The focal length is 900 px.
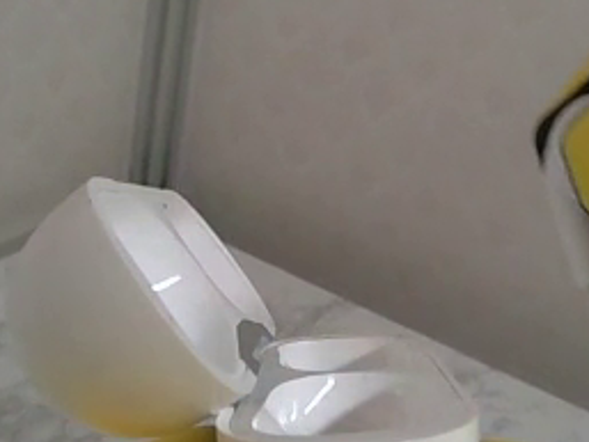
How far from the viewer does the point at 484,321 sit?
790mm

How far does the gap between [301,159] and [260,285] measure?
13.9 cm

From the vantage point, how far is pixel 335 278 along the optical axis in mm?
859

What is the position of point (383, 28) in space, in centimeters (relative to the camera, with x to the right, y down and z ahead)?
(7.6, -16.2, 75.5)

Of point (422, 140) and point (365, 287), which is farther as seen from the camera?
point (365, 287)

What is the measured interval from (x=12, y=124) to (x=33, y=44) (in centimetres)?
6.7

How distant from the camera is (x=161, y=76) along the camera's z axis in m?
0.866

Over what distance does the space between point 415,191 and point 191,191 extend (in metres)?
0.251

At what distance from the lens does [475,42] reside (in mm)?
716

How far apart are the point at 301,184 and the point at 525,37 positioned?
257 mm

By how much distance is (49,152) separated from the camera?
79.5cm

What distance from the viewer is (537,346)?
2.524 ft

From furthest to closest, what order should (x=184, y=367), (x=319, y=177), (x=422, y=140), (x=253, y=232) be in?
(x=253, y=232) → (x=319, y=177) → (x=422, y=140) → (x=184, y=367)

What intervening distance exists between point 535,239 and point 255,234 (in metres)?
0.284

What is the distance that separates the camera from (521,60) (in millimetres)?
701

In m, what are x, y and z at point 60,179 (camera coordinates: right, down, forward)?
(-0.211, -0.037, 0.827)

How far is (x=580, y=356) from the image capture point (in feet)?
2.465

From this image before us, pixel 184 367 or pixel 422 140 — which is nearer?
pixel 184 367

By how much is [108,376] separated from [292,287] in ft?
2.284

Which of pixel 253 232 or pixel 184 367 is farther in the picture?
pixel 253 232

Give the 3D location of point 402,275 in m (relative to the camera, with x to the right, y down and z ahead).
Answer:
(0.099, 0.050, 0.821)

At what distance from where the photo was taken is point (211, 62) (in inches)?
33.89

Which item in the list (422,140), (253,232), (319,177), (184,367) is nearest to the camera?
(184,367)
